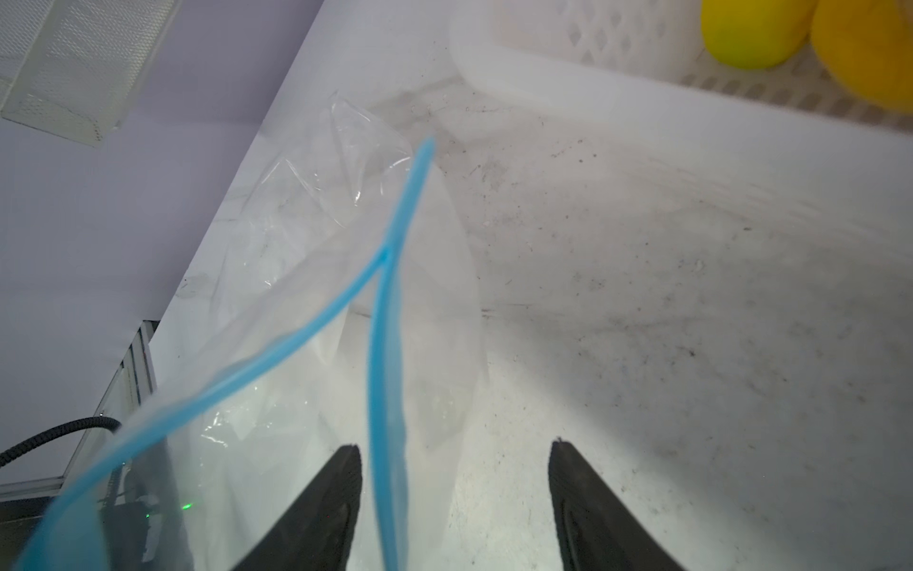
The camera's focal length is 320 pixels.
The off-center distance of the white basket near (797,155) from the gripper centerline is 2 in right.
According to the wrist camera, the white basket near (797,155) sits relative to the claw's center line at 3 in up.
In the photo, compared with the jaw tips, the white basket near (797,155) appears higher.
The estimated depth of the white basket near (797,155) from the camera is 2 in.
